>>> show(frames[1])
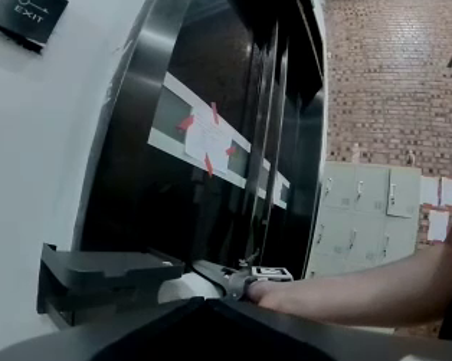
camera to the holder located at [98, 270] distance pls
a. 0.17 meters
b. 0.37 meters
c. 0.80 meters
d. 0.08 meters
a
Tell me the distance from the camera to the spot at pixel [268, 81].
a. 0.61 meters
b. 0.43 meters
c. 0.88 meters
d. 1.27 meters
d
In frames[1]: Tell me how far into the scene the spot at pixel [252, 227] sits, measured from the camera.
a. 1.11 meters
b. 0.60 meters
a
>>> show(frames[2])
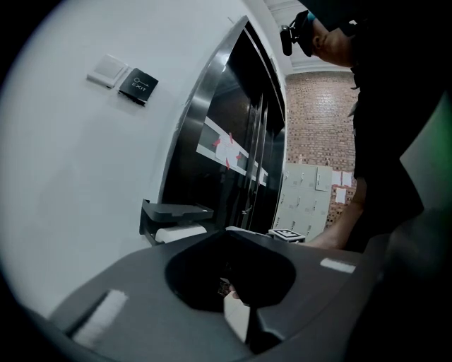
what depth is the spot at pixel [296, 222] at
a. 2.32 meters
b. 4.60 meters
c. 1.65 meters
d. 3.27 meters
c
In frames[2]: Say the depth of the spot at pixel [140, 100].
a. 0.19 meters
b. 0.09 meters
a
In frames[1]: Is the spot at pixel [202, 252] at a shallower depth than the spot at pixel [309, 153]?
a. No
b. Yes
b
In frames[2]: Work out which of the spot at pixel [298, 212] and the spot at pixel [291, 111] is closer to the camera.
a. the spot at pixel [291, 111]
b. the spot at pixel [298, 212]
b
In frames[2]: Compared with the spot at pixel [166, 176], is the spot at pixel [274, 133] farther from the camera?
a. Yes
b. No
a
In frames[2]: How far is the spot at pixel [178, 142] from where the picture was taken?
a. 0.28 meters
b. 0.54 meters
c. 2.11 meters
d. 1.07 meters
a
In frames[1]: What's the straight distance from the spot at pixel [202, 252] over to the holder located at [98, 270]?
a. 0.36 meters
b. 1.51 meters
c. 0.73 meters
c
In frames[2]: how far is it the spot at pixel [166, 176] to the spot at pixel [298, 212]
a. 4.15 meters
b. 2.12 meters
b
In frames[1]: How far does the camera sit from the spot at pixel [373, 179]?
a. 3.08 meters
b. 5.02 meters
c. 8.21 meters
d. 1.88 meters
d
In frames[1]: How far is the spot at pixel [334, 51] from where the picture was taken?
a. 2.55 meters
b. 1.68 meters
a
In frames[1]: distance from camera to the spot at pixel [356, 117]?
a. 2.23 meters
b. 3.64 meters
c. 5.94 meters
a
